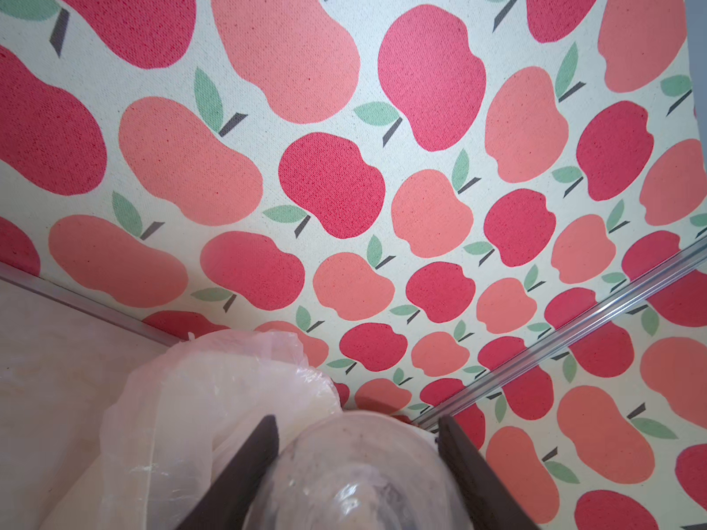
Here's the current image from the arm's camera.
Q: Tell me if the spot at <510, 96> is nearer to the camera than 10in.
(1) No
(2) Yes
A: 1
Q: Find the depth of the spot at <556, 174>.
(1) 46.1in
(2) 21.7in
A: 2
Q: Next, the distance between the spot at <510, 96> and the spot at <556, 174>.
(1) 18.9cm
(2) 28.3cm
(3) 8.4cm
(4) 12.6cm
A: 1
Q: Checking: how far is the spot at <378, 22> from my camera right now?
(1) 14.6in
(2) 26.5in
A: 1
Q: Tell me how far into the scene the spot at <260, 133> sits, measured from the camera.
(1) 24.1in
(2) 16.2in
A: 2
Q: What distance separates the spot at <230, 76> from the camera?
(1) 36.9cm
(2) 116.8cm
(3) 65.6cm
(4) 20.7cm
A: 1
